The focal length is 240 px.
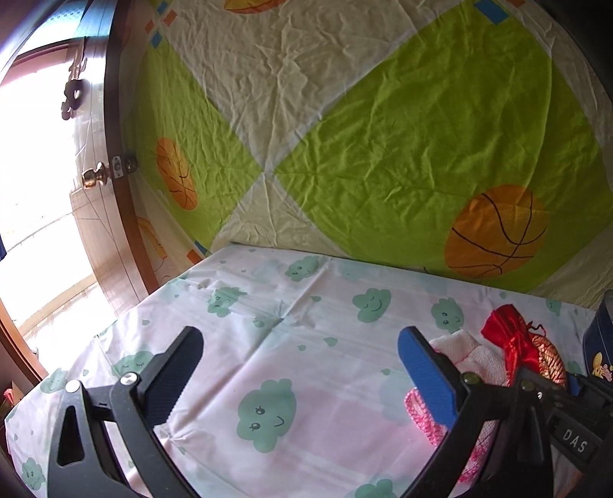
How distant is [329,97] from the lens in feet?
0.716

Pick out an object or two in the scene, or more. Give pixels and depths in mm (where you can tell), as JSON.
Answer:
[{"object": "pouch", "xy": [510, 337]}, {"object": "brass knob", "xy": [94, 178]}, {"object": "pink cloth", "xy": [479, 360], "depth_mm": 140}]

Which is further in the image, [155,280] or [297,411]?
[155,280]

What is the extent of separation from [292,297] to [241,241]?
0.193 metres

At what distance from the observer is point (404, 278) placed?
30.3cm

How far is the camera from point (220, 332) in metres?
0.241

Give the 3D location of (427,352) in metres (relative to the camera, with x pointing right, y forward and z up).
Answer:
(0.053, 0.082, -0.038)

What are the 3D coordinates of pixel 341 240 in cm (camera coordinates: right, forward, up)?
(5.9, 32.4, 3.0)

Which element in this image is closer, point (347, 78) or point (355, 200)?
point (347, 78)

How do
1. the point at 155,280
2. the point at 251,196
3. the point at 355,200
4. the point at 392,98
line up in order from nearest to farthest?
the point at 392,98, the point at 355,200, the point at 251,196, the point at 155,280

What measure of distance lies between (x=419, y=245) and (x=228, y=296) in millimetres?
257

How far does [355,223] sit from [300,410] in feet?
0.740

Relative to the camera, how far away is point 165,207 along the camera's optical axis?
0.513 metres

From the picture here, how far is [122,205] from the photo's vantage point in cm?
45.4

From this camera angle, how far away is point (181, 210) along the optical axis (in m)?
0.481

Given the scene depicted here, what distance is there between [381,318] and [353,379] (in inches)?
3.47

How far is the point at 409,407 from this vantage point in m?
0.138

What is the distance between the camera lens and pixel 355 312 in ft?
0.853
